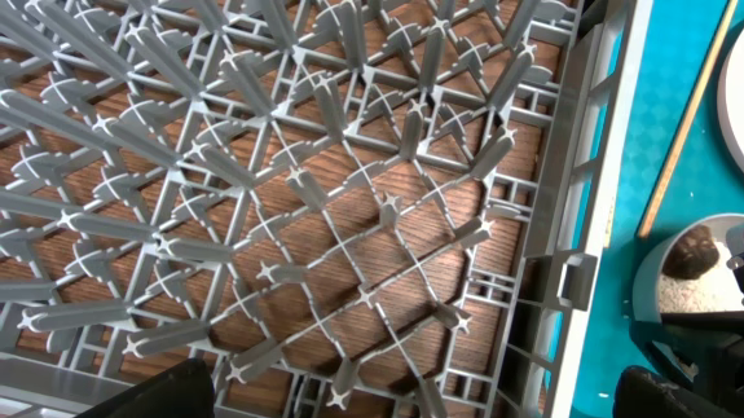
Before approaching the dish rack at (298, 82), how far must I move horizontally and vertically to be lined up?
Left: 8.4 centimetres; up: 3.8 centimetres.
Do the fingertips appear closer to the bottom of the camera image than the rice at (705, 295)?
Yes.
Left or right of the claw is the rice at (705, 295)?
Right.
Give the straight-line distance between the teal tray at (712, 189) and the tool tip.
34.1 centimetres.
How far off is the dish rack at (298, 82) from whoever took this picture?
30.2 centimetres.
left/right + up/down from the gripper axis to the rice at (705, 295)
Right: 21.9 centimetres; down: 10.7 centimetres.
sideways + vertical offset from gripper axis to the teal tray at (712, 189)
Right: 23.6 centimetres; down: 4.1 centimetres.
